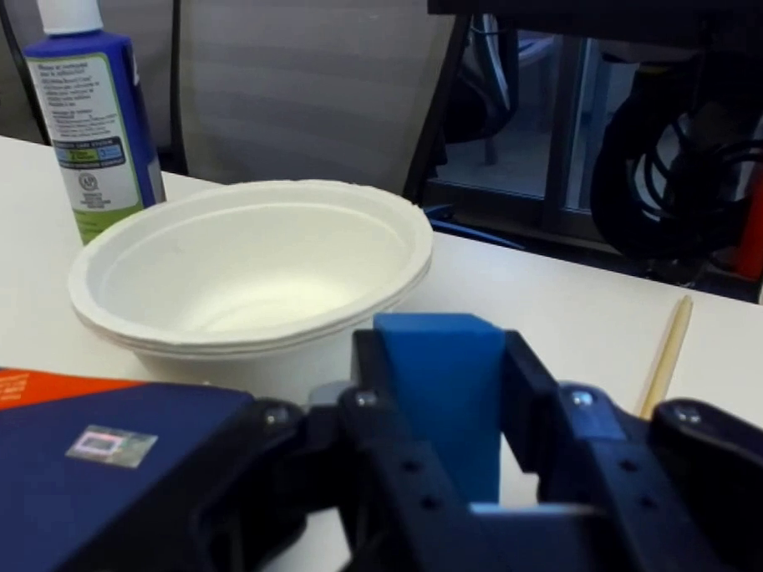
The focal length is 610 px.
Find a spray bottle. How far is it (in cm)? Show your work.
Pixel: (97, 143)
Endpoints: (45, 127), (142, 97)
Size in pixels = sqrt((142 - 45)^2 + (127 - 97)^2) = 102 px
Physical size: about 5.0 cm
Distance = focal length * physical size / size in pixels = 610 * 5.0 / 102 = 29.9 cm
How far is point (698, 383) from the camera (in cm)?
26.4
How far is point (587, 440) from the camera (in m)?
0.106
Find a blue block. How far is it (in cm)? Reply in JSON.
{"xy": [445, 402], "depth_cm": 16.5}
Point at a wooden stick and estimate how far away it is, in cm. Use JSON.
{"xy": [668, 356], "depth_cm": 27.8}
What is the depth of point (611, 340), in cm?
29.5
